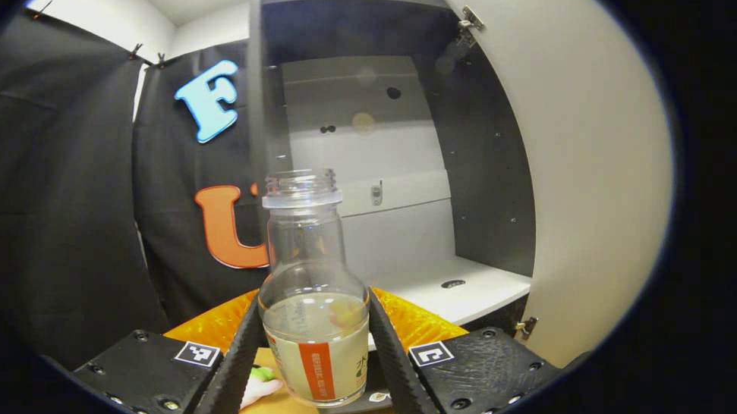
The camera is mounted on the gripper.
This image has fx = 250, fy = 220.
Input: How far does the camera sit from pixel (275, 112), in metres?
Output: 0.29
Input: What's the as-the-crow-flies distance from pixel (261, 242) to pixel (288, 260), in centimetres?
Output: 60
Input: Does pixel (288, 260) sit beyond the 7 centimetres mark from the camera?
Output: Yes.
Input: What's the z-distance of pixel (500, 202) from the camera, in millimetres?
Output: 381
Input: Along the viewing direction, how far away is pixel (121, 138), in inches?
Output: 18
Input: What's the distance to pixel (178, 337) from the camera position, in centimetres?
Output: 7
